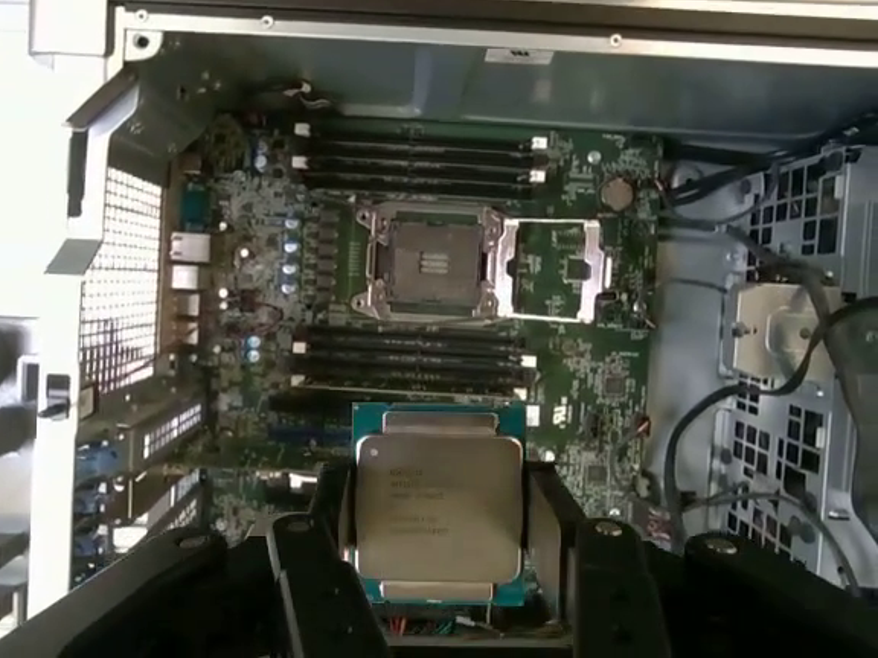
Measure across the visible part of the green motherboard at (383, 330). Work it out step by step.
Real size ≈ 28.0 cm
Edges: (217, 325), (649, 339)
Size in pixels = √((649 − 217)² + (339 − 325)²) = 432 px
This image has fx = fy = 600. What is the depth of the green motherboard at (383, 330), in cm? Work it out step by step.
Depth = focal length × real size / size in pixels = 600 × 28.0 / 432 = 38.9 cm
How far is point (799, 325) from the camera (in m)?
0.306
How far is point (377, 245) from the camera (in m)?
0.387
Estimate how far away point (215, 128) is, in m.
0.386
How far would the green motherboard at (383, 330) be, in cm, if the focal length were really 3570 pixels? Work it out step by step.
Depth = focal length × real size / size in pixels = 3570 × 28.0 / 432 = 231.4 cm
